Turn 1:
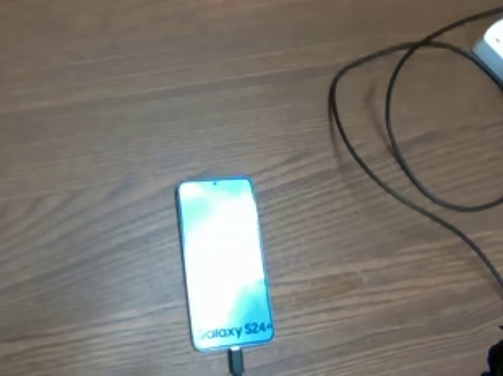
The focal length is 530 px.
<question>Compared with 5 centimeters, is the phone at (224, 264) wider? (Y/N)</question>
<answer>Y</answer>
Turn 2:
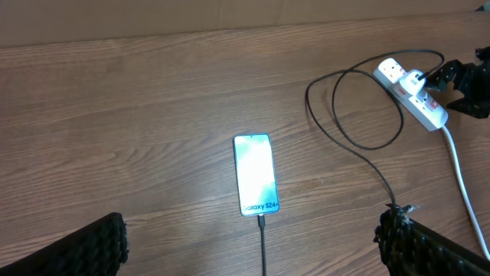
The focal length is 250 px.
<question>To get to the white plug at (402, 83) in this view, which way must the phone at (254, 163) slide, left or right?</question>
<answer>right</answer>
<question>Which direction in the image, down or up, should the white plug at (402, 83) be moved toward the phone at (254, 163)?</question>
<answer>down</answer>
